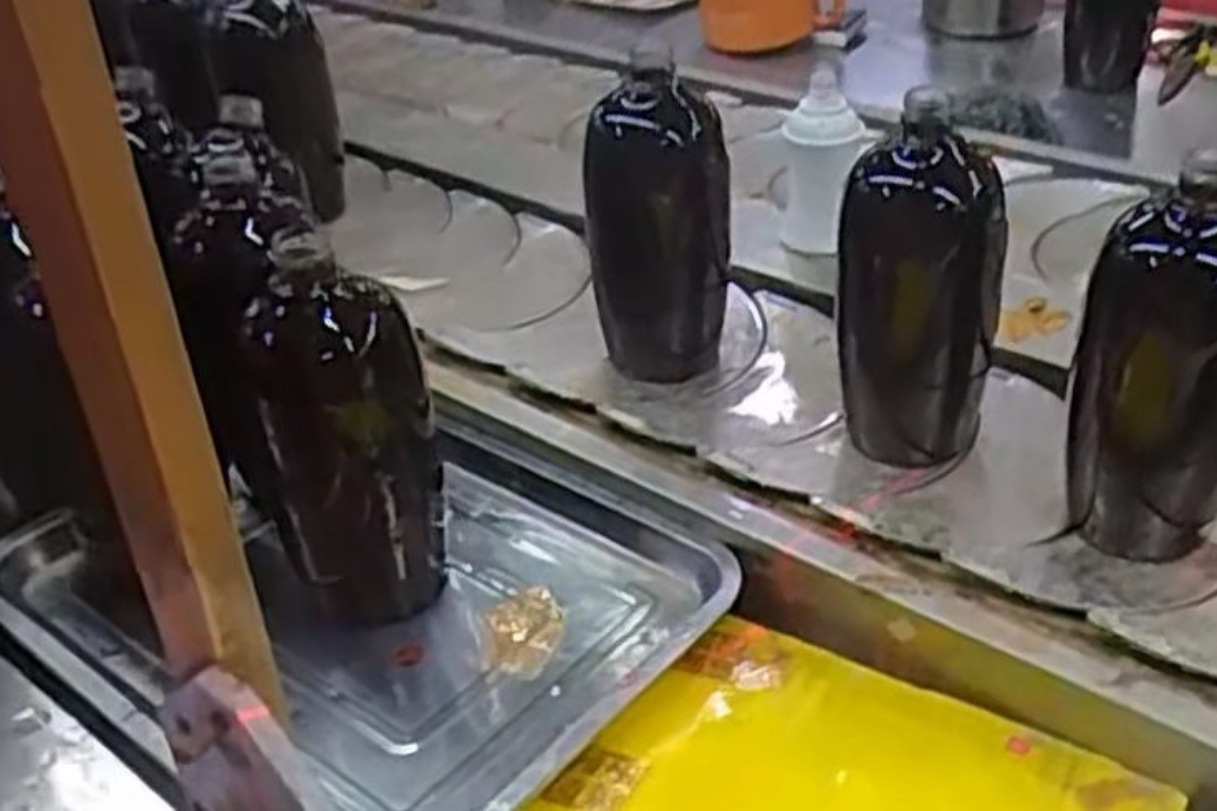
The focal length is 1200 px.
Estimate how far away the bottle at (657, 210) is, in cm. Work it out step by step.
Endpoints: (655, 78), (655, 382)
Real span ≈ 18.7 cm
Span in pixels = 382 - 78 = 304 px
Depth = focal length · real span / span in pixels = 1200 · 18.7 / 304 = 73.8 cm
